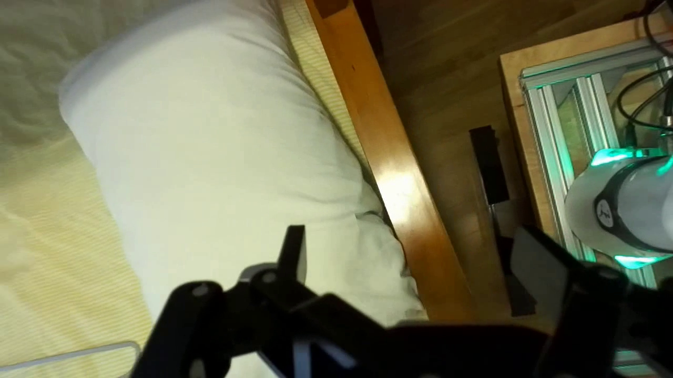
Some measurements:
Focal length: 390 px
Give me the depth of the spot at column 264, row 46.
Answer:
61.1 centimetres
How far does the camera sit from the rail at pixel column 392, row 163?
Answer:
54.1 centimetres
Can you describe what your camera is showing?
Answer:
I'm looking down at a white pillow on a yellowish bed with a wooden side board, next to a wooden surface holding a metal frame and a white device glowing green, with black gripper parts in the foreground.
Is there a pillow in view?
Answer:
Yes, there is a pillow on the bed.
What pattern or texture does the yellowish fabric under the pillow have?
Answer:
Fine, ribbed stripes
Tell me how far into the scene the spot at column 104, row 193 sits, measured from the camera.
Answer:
57.0 centimetres
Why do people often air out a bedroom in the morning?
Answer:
It lets in fresh air and clears out moisture that builds up overnight.
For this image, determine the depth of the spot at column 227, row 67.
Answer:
59.5 centimetres
